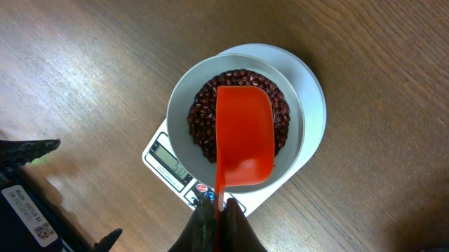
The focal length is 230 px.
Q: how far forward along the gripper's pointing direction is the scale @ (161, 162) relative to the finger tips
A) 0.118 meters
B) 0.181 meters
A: B) 0.181 meters
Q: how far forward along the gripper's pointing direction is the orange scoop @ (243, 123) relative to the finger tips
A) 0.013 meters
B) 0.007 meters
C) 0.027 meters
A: C) 0.027 meters
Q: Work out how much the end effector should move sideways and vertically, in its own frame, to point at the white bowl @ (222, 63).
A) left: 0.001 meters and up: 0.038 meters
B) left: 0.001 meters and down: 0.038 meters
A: A) left: 0.001 meters and up: 0.038 meters
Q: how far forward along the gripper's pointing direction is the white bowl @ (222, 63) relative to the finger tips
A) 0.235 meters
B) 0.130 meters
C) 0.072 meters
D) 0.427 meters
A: B) 0.130 meters
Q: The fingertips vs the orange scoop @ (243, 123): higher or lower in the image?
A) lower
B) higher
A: A) lower
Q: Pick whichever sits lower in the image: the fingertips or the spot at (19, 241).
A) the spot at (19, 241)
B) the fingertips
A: A) the spot at (19, 241)
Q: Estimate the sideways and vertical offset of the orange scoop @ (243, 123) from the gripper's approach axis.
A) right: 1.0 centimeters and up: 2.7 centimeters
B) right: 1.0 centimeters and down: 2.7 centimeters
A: A) right: 1.0 centimeters and up: 2.7 centimeters
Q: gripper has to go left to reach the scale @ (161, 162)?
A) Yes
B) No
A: A) Yes
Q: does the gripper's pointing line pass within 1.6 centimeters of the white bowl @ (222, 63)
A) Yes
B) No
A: B) No
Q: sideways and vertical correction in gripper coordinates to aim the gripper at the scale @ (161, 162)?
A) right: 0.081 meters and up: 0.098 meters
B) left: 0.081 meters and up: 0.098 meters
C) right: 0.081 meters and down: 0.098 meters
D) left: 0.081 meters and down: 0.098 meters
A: D) left: 0.081 meters and down: 0.098 meters
